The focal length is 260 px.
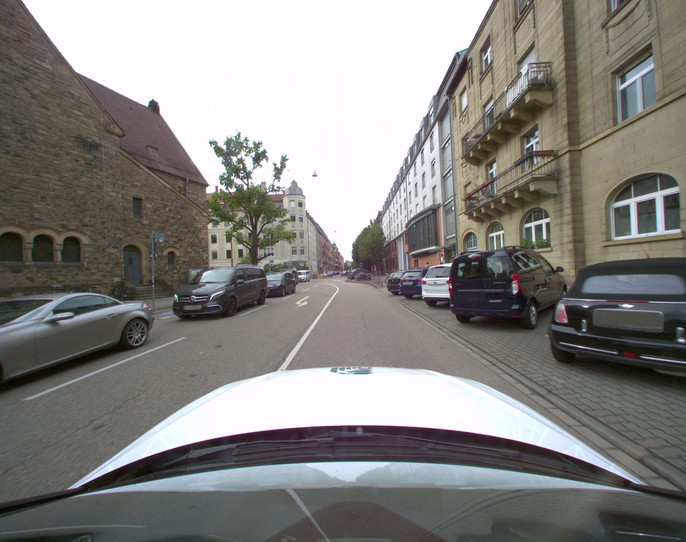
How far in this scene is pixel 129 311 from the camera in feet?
17.7

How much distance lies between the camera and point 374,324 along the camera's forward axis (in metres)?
7.19

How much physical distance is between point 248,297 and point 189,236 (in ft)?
46.5

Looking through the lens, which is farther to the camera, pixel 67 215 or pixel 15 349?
pixel 67 215

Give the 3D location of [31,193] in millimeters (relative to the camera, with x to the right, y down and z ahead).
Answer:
(-16103, -3851, 13084)

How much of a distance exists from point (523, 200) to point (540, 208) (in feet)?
3.01

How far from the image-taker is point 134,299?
615 centimetres

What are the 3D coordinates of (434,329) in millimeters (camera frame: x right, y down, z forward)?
(2147, 1461, 6375)

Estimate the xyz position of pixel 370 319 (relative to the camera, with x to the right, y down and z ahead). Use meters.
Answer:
(0.68, 1.49, 7.80)

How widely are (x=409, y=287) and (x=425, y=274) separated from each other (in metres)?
2.40

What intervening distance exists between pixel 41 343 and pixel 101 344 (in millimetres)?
996

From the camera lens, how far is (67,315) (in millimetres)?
4194

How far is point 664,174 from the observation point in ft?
23.5

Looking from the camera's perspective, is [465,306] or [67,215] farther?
[67,215]

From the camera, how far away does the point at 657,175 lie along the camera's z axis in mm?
7635

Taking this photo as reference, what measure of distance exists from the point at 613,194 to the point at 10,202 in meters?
25.8

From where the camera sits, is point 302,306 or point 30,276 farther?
point 30,276

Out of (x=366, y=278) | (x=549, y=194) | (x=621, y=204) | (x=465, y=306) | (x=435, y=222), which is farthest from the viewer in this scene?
(x=366, y=278)

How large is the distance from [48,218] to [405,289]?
18.9 meters

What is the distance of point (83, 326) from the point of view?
4521 millimetres

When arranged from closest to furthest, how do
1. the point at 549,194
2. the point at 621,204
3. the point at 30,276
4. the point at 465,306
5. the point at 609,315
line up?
the point at 609,315
the point at 465,306
the point at 621,204
the point at 549,194
the point at 30,276

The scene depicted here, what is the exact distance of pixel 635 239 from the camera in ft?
26.2

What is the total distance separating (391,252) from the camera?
57485 millimetres
